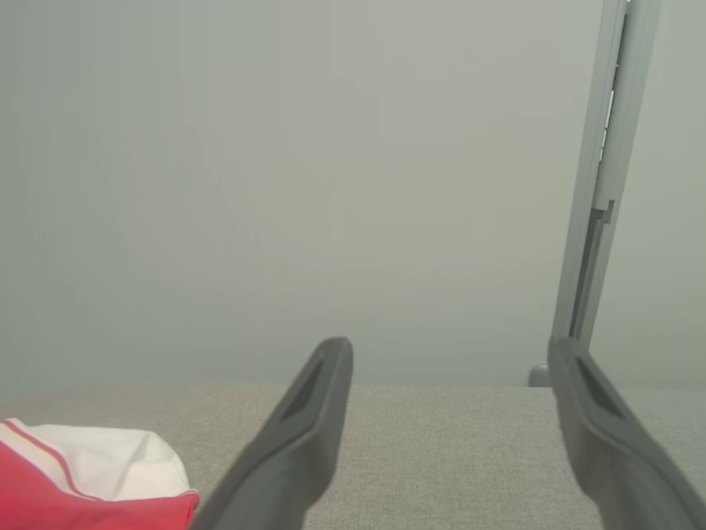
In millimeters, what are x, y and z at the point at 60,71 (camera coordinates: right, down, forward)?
(-332, -221, 662)

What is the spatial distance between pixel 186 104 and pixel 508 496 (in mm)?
582

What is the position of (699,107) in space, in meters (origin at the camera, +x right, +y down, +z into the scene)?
(0.463, -0.218, 0.602)

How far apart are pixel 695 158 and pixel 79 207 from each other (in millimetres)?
819

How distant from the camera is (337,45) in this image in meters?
0.627

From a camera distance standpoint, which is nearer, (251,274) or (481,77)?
(481,77)

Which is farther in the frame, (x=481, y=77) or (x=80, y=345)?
(x=80, y=345)

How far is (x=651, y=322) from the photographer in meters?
0.689

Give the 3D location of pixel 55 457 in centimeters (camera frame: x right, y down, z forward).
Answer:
(-15.2, 10.0, 27.7)

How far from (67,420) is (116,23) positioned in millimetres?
458

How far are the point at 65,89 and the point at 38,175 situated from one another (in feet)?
0.367

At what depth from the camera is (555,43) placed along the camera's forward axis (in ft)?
1.969

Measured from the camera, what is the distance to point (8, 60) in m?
0.663

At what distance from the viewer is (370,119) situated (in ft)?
2.117

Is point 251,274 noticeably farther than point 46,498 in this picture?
Yes

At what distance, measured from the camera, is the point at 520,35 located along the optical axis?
1.975 feet

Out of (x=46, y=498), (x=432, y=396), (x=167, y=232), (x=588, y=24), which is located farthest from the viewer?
(x=167, y=232)

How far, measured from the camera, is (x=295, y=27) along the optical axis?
0.625 m

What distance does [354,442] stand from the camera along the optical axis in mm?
349

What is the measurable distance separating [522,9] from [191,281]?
0.550 metres

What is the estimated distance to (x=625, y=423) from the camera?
0.231ft

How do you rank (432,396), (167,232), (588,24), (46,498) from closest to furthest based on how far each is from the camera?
(46,498), (432,396), (588,24), (167,232)

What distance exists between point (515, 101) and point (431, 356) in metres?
0.374
